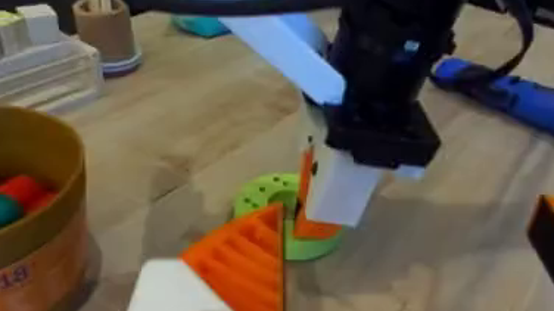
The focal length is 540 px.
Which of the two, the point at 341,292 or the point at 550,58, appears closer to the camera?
the point at 341,292

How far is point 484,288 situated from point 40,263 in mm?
301

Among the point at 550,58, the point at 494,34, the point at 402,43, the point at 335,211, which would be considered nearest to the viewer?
the point at 402,43

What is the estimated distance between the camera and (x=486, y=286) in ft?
1.28

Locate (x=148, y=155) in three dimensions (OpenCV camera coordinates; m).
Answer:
(-0.117, 0.000, 0.489)

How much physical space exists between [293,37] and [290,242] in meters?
0.17

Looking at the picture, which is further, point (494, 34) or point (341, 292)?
point (494, 34)

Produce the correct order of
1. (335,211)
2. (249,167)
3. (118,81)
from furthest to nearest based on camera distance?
(118,81) → (249,167) → (335,211)

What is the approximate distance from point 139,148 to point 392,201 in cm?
23.5

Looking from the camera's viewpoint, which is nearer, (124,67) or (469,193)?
(469,193)

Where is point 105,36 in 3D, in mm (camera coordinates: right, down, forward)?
(-184, -127, 587)

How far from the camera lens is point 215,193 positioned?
45.3 centimetres

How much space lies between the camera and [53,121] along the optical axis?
341 mm

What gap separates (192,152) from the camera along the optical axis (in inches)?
19.69

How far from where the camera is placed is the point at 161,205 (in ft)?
1.42

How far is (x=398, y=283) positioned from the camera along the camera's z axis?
38.6 cm

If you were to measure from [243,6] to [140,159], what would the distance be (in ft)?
0.98

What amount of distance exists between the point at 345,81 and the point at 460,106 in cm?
37.6

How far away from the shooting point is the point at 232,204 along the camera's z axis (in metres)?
0.44

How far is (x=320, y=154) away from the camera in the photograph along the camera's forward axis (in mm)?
321

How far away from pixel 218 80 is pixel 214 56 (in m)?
0.07

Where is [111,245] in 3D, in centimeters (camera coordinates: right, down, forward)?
(-12.1, 6.6, 39.0)

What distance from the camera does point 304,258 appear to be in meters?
0.40
